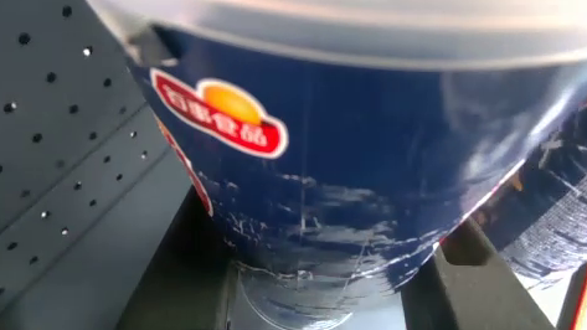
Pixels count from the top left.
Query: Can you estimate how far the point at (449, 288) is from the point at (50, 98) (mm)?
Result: 213 mm.
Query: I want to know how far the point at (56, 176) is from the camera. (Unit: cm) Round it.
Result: 24 cm.
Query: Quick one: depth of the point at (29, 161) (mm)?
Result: 216 mm.
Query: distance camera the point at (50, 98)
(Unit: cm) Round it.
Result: 21 cm.
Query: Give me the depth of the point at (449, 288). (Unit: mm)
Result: 79 mm.
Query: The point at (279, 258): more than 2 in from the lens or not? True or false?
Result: True.
